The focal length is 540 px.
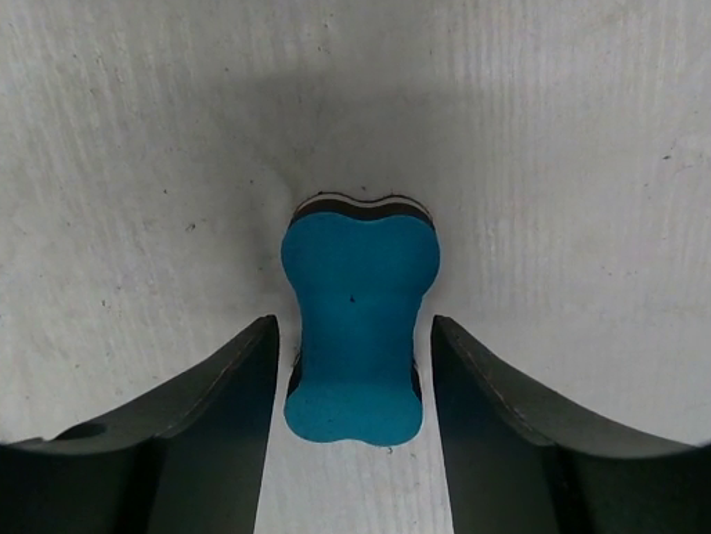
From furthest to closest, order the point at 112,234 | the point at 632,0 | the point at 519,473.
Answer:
the point at 112,234
the point at 632,0
the point at 519,473

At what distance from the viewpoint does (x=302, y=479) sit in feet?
0.621

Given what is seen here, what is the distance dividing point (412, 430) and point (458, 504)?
0.138 ft

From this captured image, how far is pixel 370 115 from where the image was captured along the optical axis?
0.451 ft

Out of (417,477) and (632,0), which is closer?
(632,0)

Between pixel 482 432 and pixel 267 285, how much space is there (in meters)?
0.087

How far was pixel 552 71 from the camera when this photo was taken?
0.430 feet

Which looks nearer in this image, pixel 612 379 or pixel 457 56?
pixel 457 56

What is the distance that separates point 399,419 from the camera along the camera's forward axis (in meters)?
0.150

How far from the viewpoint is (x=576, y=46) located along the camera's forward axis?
129mm

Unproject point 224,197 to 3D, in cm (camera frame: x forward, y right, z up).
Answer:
(14.8, -3.6, 1.9)

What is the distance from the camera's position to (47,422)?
18.4 cm

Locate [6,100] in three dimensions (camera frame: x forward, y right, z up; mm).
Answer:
(142, -93, 44)

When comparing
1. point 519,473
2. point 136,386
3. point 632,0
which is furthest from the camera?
point 136,386

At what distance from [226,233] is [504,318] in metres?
0.085

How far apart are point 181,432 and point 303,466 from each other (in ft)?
0.405

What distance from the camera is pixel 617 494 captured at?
4.8 cm

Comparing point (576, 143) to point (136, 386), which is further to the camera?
point (136, 386)

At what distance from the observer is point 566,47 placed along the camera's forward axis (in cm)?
12.9

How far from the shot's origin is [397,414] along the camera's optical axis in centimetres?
14.9

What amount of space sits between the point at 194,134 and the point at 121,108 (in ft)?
0.066

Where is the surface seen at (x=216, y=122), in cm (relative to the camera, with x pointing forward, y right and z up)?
(14.0, -3.6, 3.7)

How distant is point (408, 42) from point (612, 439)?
0.100m
